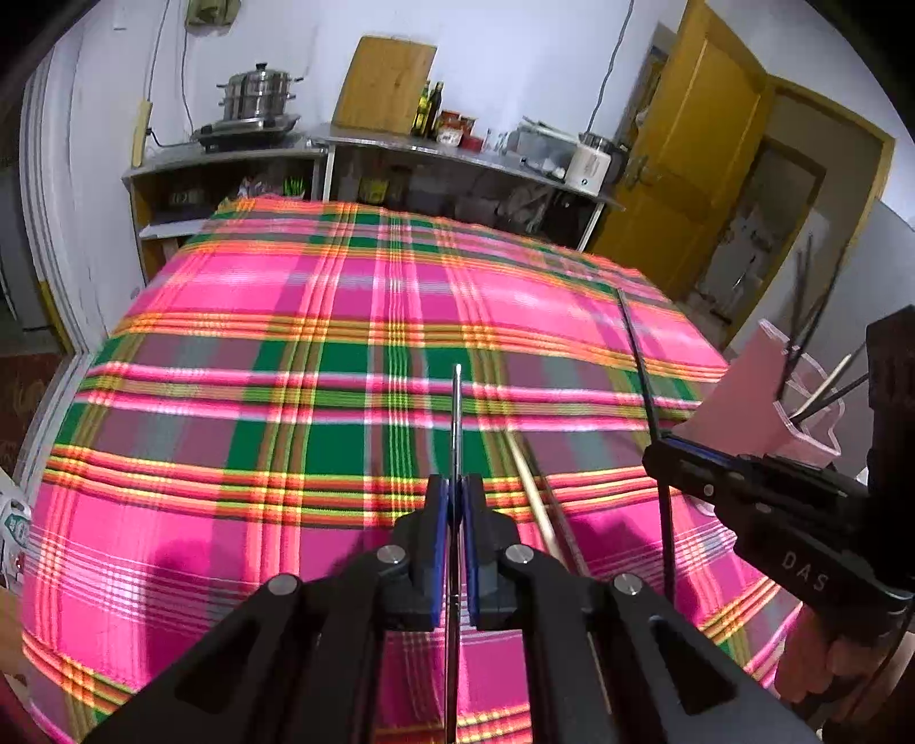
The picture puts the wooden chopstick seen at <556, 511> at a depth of 20 cm.
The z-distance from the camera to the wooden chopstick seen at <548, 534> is 19 cm.
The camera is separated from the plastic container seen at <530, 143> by 117 cm.
